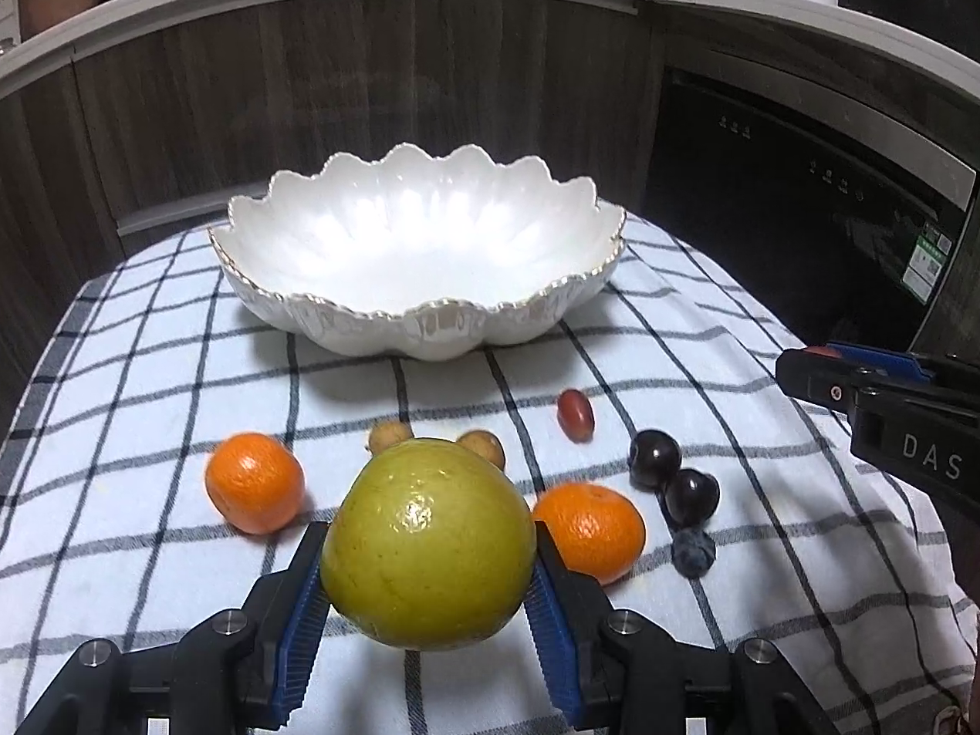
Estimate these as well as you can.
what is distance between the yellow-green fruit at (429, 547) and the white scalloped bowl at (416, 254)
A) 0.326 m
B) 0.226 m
A
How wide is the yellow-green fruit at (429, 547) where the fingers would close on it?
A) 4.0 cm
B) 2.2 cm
A
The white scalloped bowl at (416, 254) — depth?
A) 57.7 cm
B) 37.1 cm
B
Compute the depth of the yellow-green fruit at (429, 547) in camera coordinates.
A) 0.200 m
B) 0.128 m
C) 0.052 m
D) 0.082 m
D
